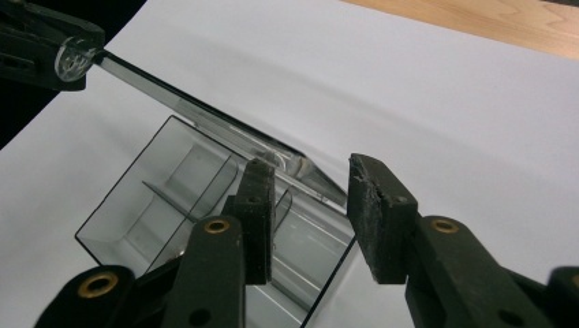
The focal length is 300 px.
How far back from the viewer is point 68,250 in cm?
27.9

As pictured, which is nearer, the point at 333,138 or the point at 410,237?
the point at 410,237

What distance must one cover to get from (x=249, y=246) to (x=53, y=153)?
375mm

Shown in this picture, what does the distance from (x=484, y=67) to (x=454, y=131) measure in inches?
2.59

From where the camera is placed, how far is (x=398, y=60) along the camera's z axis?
0.879ft

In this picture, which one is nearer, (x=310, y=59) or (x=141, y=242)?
(x=141, y=242)

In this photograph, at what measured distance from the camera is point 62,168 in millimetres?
326

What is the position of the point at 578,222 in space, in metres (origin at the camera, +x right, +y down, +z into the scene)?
(0.180, 0.036, 0.184)

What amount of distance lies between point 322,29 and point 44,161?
346 millimetres

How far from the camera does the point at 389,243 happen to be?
0.233 feet

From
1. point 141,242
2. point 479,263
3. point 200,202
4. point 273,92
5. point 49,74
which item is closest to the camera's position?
point 479,263

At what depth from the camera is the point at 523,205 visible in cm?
19.6

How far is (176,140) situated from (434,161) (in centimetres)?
21.6

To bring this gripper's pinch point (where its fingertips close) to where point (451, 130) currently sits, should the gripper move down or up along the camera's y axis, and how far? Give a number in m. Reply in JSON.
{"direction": "up", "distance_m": 0.032}

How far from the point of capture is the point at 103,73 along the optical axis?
379 millimetres

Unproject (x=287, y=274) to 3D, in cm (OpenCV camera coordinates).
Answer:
(-0.1, 8.1, 21.7)

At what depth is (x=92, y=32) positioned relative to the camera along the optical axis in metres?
0.18

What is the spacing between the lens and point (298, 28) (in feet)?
1.04

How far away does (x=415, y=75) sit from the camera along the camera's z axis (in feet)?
0.84

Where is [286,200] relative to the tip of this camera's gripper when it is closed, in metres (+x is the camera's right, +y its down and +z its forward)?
(-0.011, 0.023, 0.127)

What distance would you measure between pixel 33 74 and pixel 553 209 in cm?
30.9

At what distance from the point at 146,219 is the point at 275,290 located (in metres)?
0.14

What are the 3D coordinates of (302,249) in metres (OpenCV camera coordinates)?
(0.010, 0.064, 0.221)

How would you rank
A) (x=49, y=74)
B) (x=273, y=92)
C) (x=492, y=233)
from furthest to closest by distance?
(x=273, y=92)
(x=492, y=233)
(x=49, y=74)

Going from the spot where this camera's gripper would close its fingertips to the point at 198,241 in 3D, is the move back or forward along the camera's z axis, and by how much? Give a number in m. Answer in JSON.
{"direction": "back", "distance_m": 0.048}

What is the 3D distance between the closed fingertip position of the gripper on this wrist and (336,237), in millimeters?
119

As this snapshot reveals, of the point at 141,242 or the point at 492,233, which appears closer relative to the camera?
the point at 492,233
